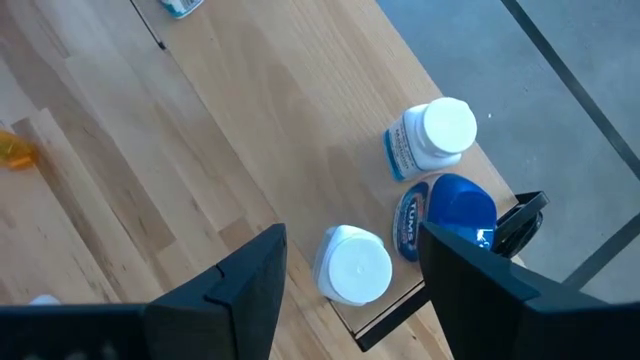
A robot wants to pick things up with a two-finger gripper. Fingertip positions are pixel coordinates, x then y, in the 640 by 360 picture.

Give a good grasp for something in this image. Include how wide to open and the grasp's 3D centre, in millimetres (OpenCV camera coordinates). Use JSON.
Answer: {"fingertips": [[331, 314], [364, 214]], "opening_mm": 70, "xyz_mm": [15, 56, 220]}

